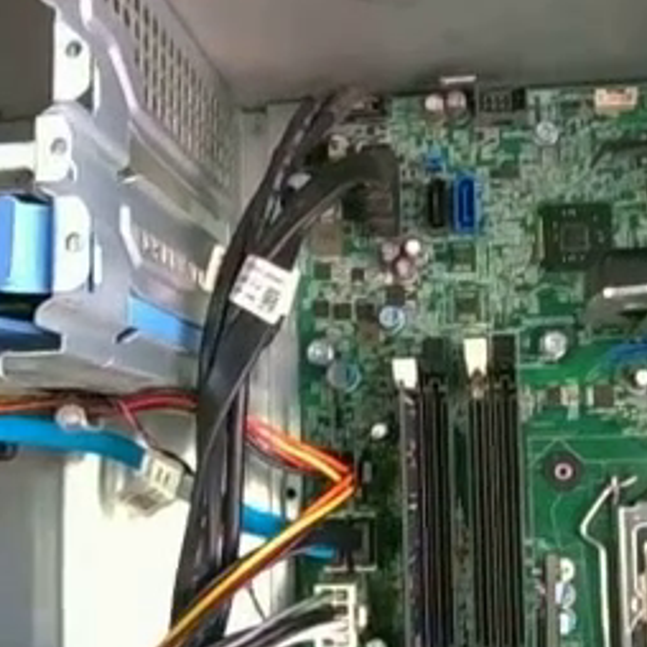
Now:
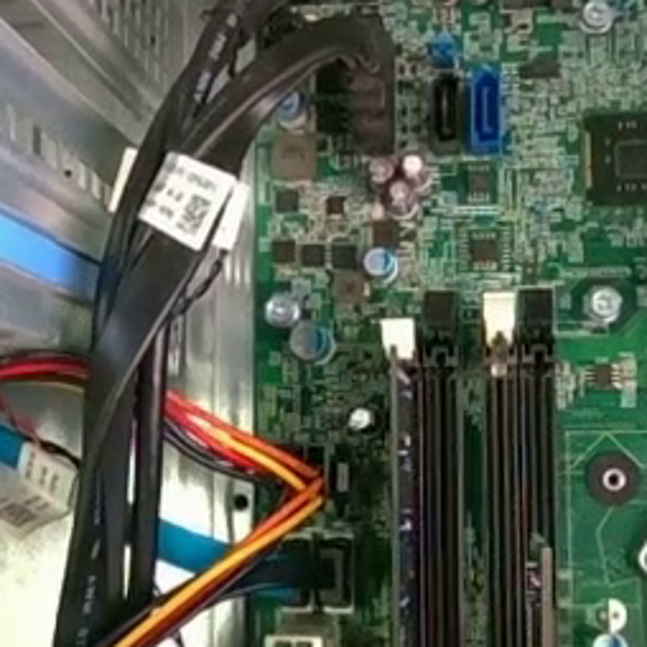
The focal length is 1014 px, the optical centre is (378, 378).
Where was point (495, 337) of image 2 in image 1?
[474, 371]
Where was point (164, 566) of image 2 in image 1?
[245, 535]
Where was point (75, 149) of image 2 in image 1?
[178, 247]
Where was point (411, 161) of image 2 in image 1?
[412, 244]
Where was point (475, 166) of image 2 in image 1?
[459, 244]
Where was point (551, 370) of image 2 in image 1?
[515, 393]
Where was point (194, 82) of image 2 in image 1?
[263, 204]
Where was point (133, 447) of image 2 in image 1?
[226, 453]
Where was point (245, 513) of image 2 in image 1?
[294, 500]
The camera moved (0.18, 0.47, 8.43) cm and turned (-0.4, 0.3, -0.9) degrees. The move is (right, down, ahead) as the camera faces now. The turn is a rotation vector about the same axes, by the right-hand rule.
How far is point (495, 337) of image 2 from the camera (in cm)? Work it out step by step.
Same point in image 1: (474, 371)
Lens distortion: small
Corrected for the turn = (474, 371) rotated by (0.4, -0.3, 0.9) degrees = (469, 365)
Parallax in y = 365 − 337 = 28 px
Pixels from centre = 365 − 378 = -13 px
Depth = (focal length × move down − pixels from centre × move ahead) / parallax = (1014 × 0.47 − (-13) × 8.43) / 28 = (476.58 − (-109.59)) / 28 = 586.17 / 28 = 20.9 cm
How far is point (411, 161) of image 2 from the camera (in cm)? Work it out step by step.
Same point in image 1: (412, 244)
Lens distortion: small
Corrected for the turn = (412, 244) rotated by (0.4, -0.3, 0.9) degrees = (409, 237)
Parallax in y = 237 − 161 = 76 px
Pixels from centre = 237 − 378 = -141 px
Depth = (focal length × move down − pixels from centre × move ahead) / parallax = (1014 × 0.47 − (-141) × 8.43) / 76 = (476.58 − (-1188.63)) / 76 = 1665.21 / 76 = 21.9 cm
